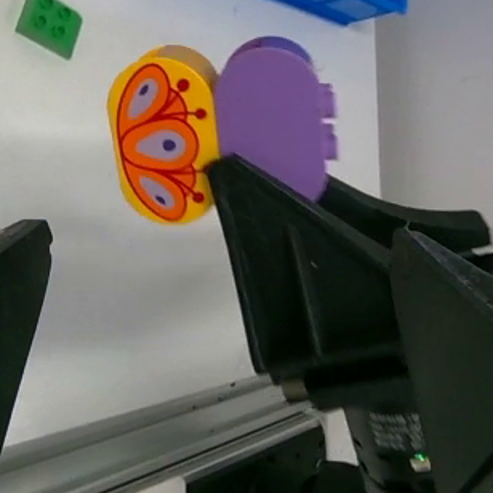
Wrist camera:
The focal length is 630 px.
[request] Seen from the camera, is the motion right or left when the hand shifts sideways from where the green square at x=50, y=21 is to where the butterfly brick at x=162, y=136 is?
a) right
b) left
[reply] a
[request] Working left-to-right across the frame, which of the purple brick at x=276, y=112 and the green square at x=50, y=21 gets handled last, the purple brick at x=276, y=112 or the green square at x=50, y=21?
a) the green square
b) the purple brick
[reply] b
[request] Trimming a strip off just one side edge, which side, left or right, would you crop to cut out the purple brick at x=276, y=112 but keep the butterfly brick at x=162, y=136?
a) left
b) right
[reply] b
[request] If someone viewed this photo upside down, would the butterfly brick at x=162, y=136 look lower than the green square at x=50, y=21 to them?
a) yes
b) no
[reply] b
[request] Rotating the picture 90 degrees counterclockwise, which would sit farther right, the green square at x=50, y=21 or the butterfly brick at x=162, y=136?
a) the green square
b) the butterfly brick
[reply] b
